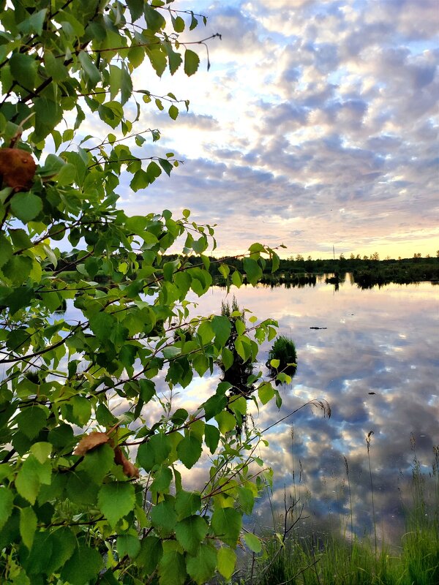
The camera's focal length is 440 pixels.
The range from the camera to the green leaf at (x=33, y=477) is 475 millimeters.
Relative to the camera, the brown dried leaf at (x=91, y=442) sits at a depth of 516 millimeters.
The green leaf at (x=33, y=477) is approximately 34 millimeters in width.
